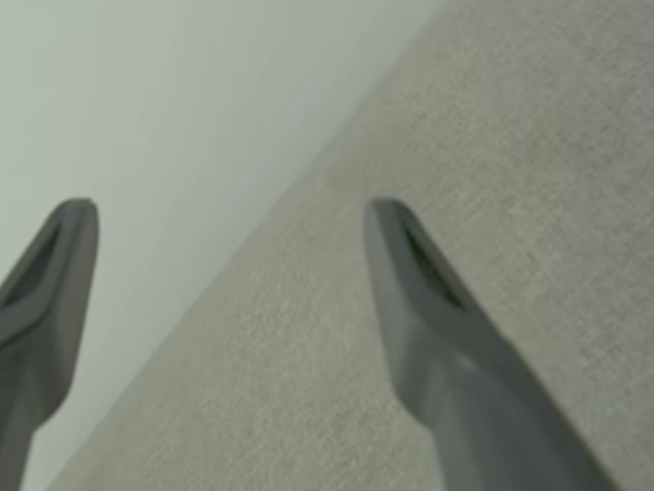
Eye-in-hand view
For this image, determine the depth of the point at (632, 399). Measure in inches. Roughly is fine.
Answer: Close to 8 in.
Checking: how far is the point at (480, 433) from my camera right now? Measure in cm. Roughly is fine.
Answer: I'd estimate 8 cm.
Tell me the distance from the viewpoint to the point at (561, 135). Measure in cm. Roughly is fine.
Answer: Its depth is about 27 cm.
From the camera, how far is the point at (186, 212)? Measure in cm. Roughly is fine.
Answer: 69 cm, roughly.
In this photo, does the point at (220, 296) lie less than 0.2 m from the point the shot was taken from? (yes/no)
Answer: No.
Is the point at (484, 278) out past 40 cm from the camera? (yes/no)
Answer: No.
